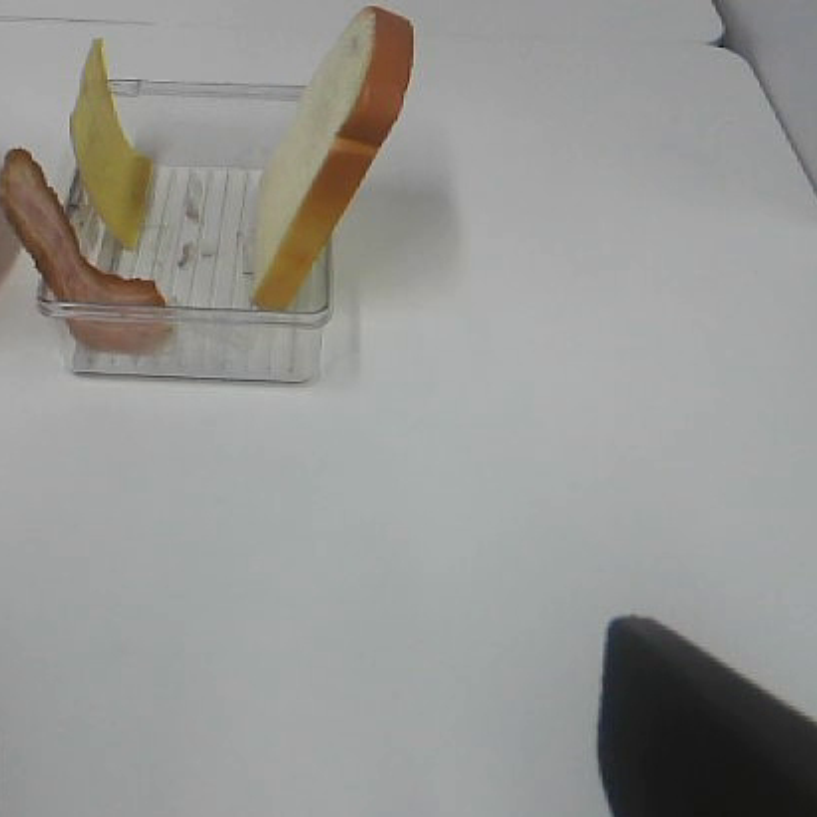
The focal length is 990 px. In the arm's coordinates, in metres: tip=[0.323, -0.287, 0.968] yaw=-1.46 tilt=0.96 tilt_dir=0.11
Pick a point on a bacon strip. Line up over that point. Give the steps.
Bacon strip: pixel (30, 203)
Spot straight below the gripper: below the picture
Error right in the picture ~ -0.103 m
Error up in the picture ~ 0.290 m
Picture right, in the arm's axes = (cos(yaw), sin(yaw)) = (cos(-1.46), sin(-1.46)) = (0.111, -0.994)
Picture up, in the arm's axes = (-sin(yaw), cos(yaw)) = (0.994, 0.111)
Move = error right * picture right + error up * picture up = -0.103 * (0.111, -0.994) + 0.290 * (0.994, 0.111) = (0.277, 0.135) m
Goal = tip + move = (0.323, -0.287) + (0.277, 0.135) = (0.600, -0.152) m
Length of the move = sqrt(0.277**2 + 0.135**2) = 0.308 m
Already lined up (within 0.02 m)? 0.308 >= 0.02, so no
